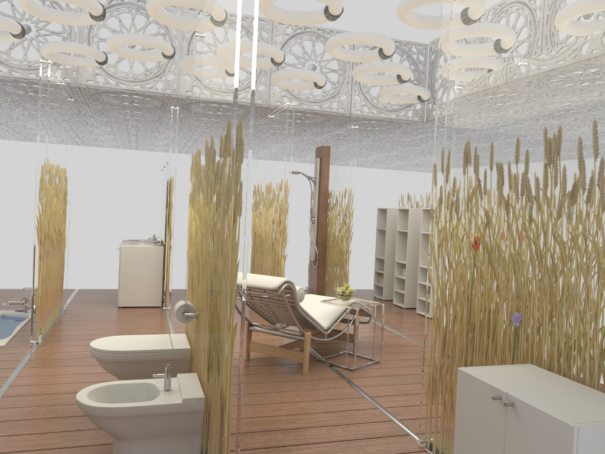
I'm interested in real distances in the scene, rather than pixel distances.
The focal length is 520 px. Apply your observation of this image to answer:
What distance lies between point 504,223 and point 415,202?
581 centimetres

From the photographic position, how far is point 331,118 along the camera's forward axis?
26.2 feet

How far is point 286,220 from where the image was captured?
620cm

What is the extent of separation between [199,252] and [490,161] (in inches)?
66.8

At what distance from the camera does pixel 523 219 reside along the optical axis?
2291 millimetres

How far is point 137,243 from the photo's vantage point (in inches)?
288

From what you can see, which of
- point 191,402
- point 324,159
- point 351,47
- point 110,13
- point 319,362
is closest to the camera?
point 191,402

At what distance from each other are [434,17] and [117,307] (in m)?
5.06

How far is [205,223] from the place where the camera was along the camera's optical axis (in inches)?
114

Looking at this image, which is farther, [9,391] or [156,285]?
[156,285]

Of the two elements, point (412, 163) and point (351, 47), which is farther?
point (412, 163)

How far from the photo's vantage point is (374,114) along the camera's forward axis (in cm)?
784

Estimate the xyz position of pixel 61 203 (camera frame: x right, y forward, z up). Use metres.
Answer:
(-2.66, 5.78, 0.26)

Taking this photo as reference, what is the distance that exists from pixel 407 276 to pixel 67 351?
4.71 metres

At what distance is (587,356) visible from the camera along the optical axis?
1942mm

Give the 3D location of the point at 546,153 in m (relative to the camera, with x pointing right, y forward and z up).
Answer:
(1.01, 2.17, 0.30)

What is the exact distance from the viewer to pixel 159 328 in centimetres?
571

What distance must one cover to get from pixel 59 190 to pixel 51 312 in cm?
128

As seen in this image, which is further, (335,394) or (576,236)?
(335,394)

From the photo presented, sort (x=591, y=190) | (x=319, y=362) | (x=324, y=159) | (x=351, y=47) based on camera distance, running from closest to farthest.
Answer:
(x=591, y=190), (x=319, y=362), (x=351, y=47), (x=324, y=159)

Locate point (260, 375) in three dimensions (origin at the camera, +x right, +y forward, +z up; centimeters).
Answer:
(-34, 424, -120)

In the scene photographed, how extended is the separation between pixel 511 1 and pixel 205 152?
5.69ft

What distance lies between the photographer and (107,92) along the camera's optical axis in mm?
6883
